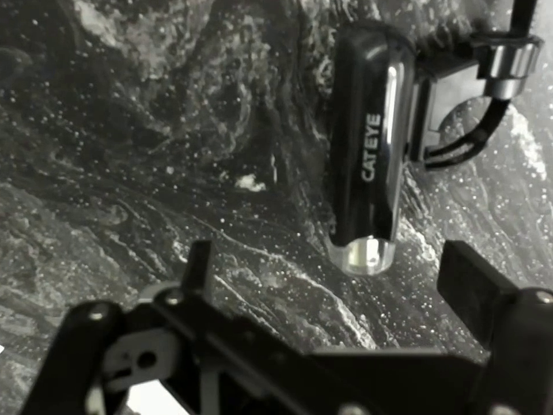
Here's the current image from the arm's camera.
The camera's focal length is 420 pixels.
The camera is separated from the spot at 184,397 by 4.2 inches.
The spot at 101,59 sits 6.0 inches from the camera.
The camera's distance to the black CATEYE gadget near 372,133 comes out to 5.1 inches.
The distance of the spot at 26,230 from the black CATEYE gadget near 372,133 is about 6.5 inches.
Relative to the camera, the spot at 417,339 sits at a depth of 8.8 inches.
